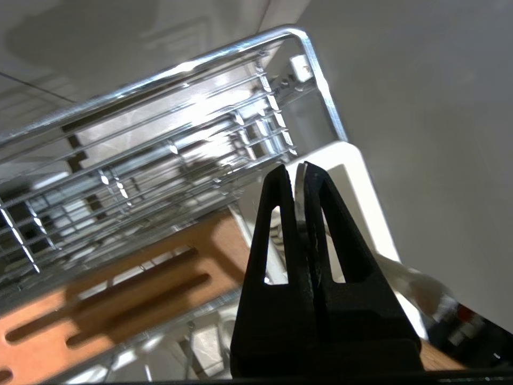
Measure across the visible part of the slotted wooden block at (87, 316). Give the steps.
True span ≈ 4.6 cm
Opposite edges: (72, 282), (104, 351)
Span in pixels = √((104 − 72)² + (351 − 282)²) = 76 px
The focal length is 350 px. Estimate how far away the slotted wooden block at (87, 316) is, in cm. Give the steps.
Distance from the camera = focal length × true span ÷ span in pixels = 350 × 4.6 ÷ 76 = 21.2 cm
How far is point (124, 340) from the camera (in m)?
0.21
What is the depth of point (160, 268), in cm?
20.8
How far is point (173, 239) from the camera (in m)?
0.21
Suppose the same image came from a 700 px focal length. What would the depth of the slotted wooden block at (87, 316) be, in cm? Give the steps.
Distance from the camera = focal length × true span ÷ span in pixels = 700 × 4.6 ÷ 76 = 42.4 cm
